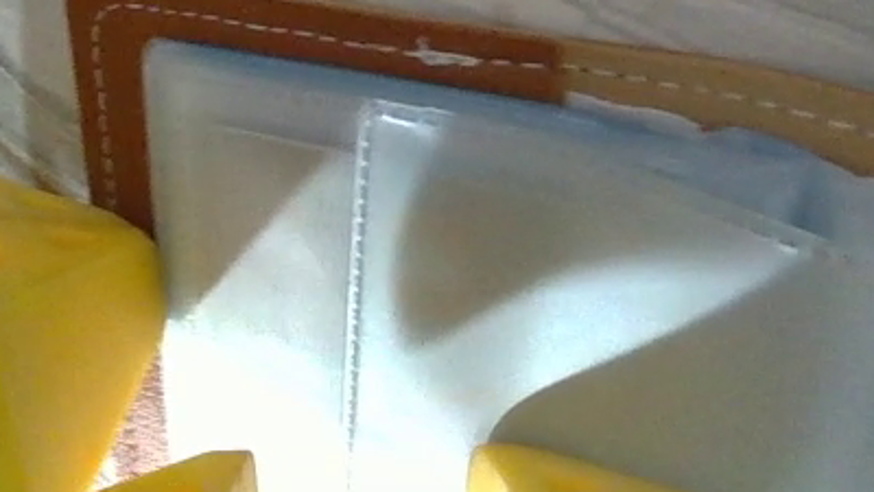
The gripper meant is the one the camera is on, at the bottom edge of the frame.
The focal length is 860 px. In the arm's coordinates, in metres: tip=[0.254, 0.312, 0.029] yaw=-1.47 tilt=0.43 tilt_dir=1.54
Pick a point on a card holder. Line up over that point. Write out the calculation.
Card holder: pixel (420, 272)
Where the gripper would land: (390, 457)
Error right in the picture ≈ 0.004 m
Error up in the picture ≈ 0.025 m
Picture right, in the arm's axes = (cos(yaw), sin(yaw)) = (cos(-1.47), sin(-1.47)) = (0.101, -0.995)
Picture up, in the arm's axes = (-sin(yaw), cos(yaw)) = (0.995, 0.101)
Move = error right × picture right + error up × picture up = 0.004 × (0.101, -0.995) + 0.025 × (0.995, 0.101) = (0.025, -0.001) m
Target = tip + move = (0.254, 0.312) + (0.025, -0.001) = (0.279, 0.311) m
Length of the move = √(0.025² + (-0.001)²) = 0.025 m
Lined up already (within 0.02 m)? 0.025 ≥ 0.02, so no
